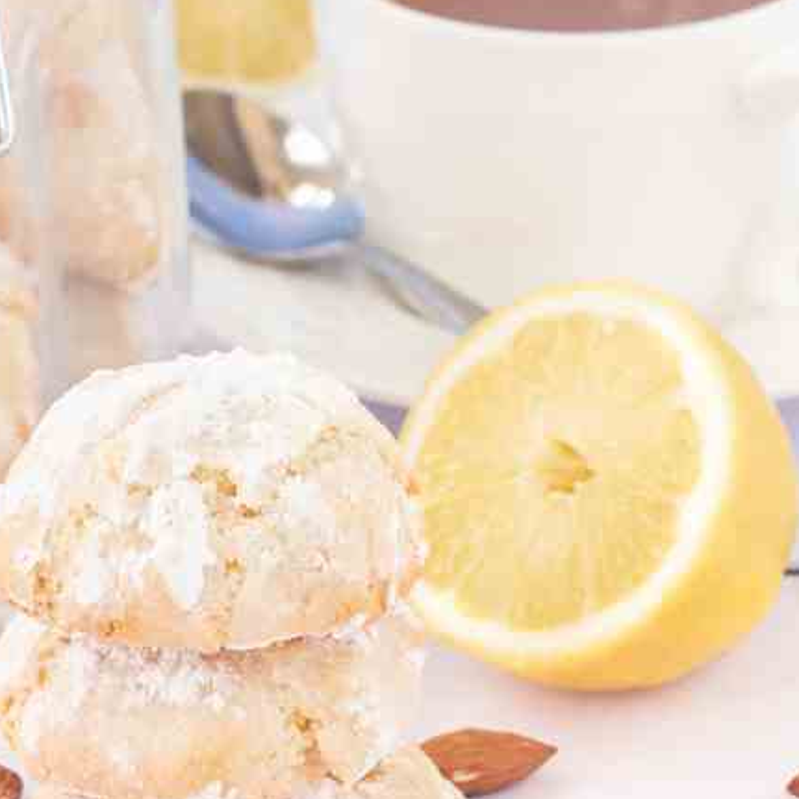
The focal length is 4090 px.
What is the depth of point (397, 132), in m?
0.695
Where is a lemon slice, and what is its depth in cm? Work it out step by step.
Pixel: (597, 490)
Opposite edges: (557, 290), (638, 683)
Size in pixels = √((638 − 557)² + (683 − 290)²) = 401 px
Physical size ≈ 5.9 cm
Distance = focal length × physical size / size in pixels = 4090 × 5.9 / 401 = 60.2 cm
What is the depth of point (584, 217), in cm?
68.9
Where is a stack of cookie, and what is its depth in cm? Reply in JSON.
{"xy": [217, 681], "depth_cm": 53.2}
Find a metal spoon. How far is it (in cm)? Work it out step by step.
Pixel: (291, 201)
Opposite edges: (184, 101), (466, 327)
Size in pixels = √((466 − 184)² + (327 − 101)²) = 361 px
Physical size ≈ 6.6 cm
Distance = focal length × physical size / size in pixels = 4090 × 6.6 / 361 = 74.8 cm
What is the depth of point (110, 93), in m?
0.620
